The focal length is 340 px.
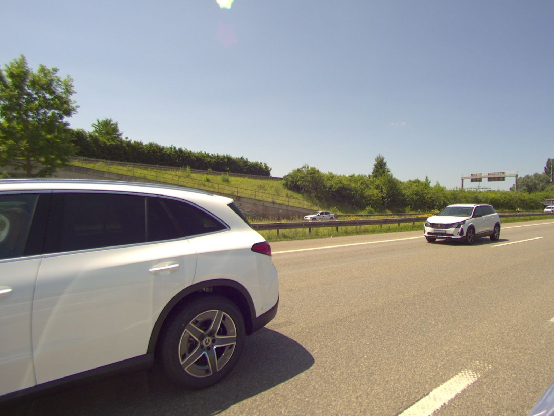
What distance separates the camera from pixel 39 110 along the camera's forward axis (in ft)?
54.2

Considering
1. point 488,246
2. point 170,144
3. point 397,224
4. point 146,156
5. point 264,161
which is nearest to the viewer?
point 488,246

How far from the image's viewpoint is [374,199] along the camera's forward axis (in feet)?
184

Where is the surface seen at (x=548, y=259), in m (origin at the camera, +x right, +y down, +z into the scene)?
(7.50, 1.38, 9.15)

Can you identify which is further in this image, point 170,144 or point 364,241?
point 170,144

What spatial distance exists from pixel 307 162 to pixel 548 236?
124 ft

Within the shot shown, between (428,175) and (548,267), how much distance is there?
217 ft

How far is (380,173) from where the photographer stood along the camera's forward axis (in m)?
63.0

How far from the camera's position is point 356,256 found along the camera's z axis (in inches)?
395

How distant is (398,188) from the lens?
58.0 m

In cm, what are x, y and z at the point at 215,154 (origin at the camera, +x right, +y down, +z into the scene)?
(-1130, -950, 6426)

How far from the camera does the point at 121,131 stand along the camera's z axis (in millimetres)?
57488

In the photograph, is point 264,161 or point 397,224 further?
point 264,161

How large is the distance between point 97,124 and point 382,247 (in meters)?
54.9

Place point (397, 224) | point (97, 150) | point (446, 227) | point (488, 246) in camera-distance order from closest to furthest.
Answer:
point (488, 246) → point (446, 227) → point (397, 224) → point (97, 150)

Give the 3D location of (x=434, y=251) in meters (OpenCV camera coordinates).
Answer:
(5.22, 1.37, 11.13)

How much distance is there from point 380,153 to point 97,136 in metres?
47.8

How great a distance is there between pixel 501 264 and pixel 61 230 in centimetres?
951

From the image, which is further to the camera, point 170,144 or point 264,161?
point 264,161

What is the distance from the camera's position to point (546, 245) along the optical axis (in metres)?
12.3

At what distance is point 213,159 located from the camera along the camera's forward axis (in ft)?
208

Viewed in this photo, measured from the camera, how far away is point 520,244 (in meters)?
12.9

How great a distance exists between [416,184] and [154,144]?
4726 cm
